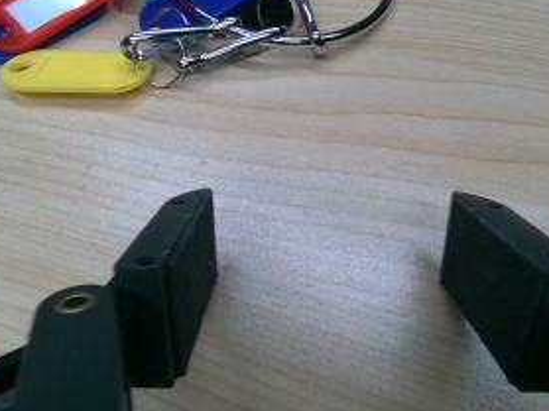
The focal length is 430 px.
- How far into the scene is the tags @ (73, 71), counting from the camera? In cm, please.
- 13.9 cm
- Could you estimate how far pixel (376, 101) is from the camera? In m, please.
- 0.135 m
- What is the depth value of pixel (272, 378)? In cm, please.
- 9.6 cm
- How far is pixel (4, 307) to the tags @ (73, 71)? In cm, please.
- 7.5 cm
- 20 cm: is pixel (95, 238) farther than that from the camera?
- No
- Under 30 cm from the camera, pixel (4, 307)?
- Yes
